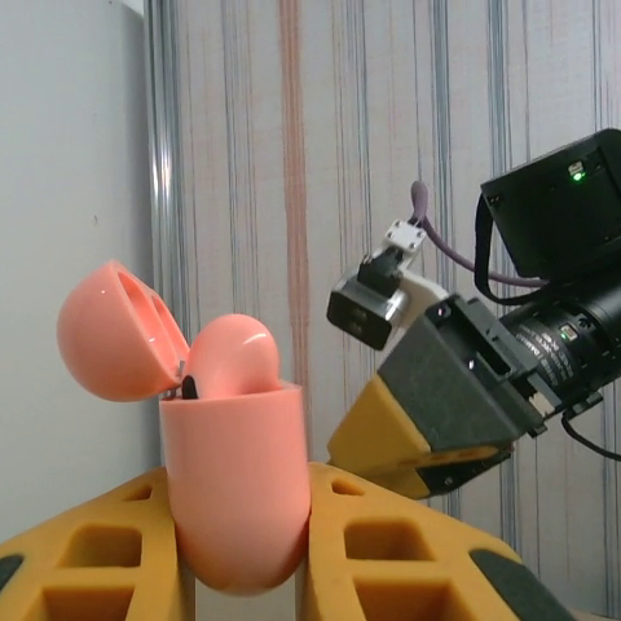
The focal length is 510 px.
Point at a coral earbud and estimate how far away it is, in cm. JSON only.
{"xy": [232, 361], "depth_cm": 7.5}
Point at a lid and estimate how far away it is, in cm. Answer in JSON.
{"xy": [122, 346], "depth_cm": 7.2}
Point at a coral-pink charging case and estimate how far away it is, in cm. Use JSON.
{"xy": [234, 449], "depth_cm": 6.9}
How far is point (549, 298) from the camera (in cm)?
26.1
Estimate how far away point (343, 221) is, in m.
0.783
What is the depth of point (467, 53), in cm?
69.1
